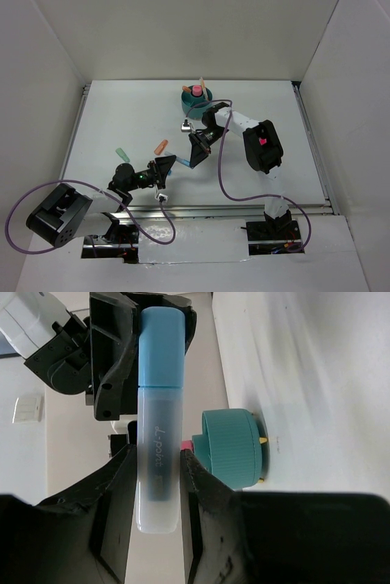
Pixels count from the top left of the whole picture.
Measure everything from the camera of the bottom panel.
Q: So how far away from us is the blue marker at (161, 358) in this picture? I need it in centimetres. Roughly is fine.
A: 14 centimetres
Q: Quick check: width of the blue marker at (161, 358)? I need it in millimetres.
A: 23 millimetres
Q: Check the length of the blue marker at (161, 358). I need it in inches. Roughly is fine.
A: 5 inches
